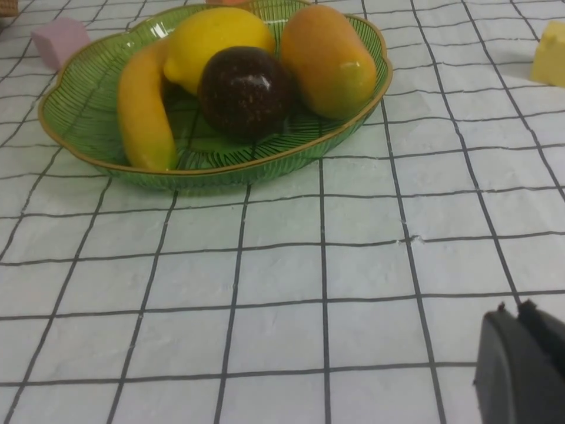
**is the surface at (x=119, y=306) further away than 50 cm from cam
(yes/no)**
no

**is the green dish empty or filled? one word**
filled

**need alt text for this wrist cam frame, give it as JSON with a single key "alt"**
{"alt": "A green dish of fruit on a white cloth with a black grid pattern, with a dark gripper at the lower right"}

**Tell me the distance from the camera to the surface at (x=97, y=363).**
25.9 cm

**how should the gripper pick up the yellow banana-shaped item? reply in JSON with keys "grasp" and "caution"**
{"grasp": "close gently across the middle of its curved body", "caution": "avoid squeezing hard or knocking the round dark fruit beside it"}

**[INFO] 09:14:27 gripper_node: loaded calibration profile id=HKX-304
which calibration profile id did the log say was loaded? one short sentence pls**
The loaded calibration profile id was HKX-304.

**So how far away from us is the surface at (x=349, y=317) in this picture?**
25.7 cm

